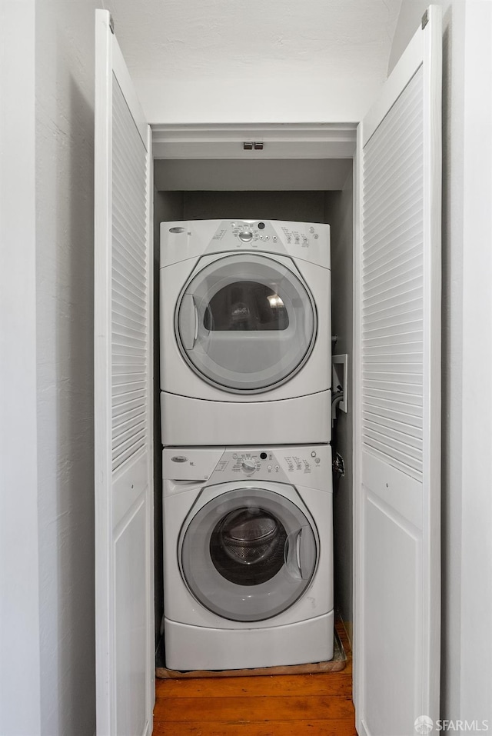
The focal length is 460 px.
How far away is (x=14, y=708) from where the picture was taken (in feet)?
2.88

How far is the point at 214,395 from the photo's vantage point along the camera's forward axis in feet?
5.83

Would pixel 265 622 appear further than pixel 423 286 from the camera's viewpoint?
Yes

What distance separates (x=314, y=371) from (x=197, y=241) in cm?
67

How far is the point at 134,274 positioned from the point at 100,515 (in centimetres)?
67

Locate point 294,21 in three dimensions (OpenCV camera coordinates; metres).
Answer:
(0.15, -1.09, 1.45)

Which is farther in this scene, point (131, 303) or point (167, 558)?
point (167, 558)

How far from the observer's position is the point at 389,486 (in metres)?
1.25

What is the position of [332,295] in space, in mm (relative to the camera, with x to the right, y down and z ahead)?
(443, -370, 2365)

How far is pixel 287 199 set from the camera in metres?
2.51

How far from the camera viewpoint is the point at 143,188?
1431 mm

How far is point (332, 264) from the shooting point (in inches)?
93.0

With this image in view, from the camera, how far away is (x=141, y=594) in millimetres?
1399

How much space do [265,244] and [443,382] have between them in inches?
36.9

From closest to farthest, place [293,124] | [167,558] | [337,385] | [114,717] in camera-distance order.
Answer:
1. [114,717]
2. [293,124]
3. [167,558]
4. [337,385]

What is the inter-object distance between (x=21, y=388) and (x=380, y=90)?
1253 millimetres

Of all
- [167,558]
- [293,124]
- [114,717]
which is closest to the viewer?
[114,717]

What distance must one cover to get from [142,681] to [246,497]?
67 centimetres

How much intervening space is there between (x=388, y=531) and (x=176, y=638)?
3.42 ft

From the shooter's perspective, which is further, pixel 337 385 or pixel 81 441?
pixel 337 385

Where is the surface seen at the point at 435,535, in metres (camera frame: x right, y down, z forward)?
(0.42, 0.37, 1.02)

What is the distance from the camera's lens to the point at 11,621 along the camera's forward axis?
2.87ft

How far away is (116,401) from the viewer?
111 centimetres
